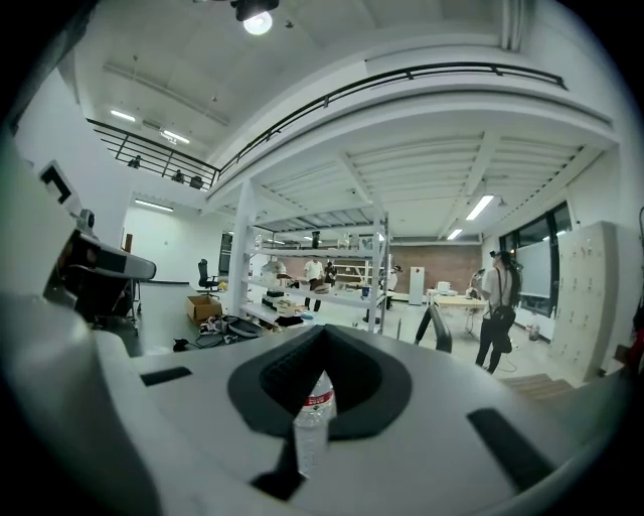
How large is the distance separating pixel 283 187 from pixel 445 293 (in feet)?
16.375

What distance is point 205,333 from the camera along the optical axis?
4.827ft

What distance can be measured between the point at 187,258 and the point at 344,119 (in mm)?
5696

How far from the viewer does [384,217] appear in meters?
1.645

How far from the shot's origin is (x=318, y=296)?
4.484 ft

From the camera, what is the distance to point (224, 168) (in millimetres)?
3751

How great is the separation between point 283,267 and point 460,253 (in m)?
5.770

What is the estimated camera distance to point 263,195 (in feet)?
9.803

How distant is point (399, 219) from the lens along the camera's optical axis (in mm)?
4053

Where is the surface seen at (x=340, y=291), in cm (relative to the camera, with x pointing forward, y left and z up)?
(150.6, -16.7, -39.4)

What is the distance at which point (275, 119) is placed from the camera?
3.329 m

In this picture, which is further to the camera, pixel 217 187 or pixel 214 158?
pixel 214 158

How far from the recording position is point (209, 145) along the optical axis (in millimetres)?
4939

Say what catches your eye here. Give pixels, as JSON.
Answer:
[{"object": "jug", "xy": [311, 418]}]

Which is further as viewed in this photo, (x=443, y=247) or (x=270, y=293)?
(x=443, y=247)

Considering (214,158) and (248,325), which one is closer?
(248,325)

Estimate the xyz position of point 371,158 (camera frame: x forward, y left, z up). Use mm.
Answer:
(1959, -697, 1378)

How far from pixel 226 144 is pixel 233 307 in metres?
5.392
